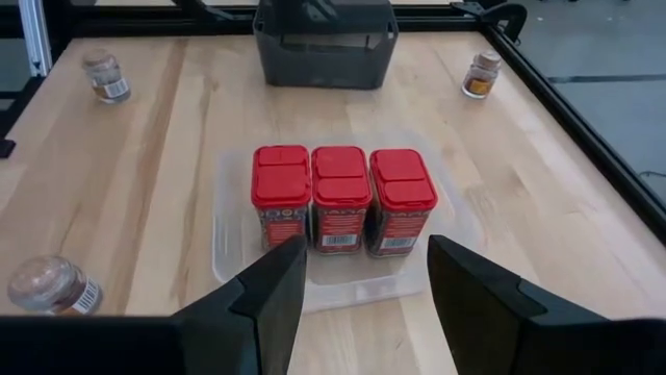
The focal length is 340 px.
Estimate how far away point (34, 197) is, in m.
0.350
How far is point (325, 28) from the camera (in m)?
0.568
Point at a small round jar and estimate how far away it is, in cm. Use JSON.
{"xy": [100, 63], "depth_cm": 41.3}
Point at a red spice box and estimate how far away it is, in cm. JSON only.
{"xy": [406, 194], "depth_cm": 26.8}
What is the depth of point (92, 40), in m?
0.551
